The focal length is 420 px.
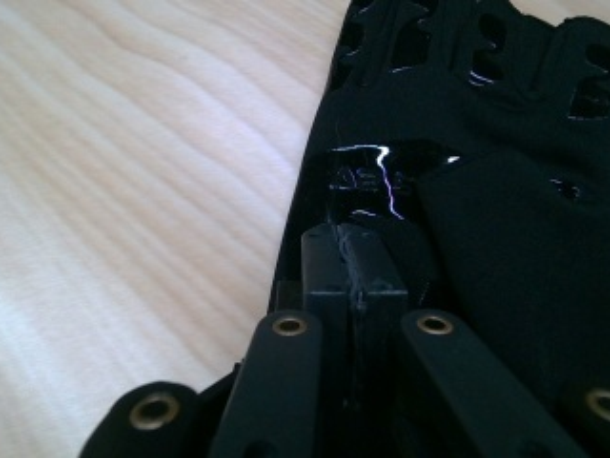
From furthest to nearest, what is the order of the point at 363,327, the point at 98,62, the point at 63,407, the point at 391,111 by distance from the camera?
the point at 98,62
the point at 391,111
the point at 63,407
the point at 363,327

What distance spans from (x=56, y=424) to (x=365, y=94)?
125mm

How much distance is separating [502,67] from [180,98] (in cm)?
10.9

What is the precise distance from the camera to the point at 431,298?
9.8 cm

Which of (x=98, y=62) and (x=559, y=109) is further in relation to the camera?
(x=98, y=62)

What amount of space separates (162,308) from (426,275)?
0.232 ft

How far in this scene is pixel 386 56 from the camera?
0.456ft

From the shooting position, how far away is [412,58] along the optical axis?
0.14 metres

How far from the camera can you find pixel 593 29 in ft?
0.48

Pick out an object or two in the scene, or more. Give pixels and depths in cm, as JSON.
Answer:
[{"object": "black fingerless fabric glove", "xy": [490, 191], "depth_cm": 11.2}]

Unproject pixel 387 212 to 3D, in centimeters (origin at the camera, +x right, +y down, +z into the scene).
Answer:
(2.2, -0.4, 10.9)

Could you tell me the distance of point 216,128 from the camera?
137 millimetres

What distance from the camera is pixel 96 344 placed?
0.11 m

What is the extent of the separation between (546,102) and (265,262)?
0.328 ft

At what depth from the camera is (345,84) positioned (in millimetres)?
132

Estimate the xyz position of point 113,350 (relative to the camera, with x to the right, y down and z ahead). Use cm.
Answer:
(-5.1, 3.2, 11.0)

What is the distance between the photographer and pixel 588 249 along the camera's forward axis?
0.10m

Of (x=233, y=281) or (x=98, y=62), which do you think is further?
(x=98, y=62)
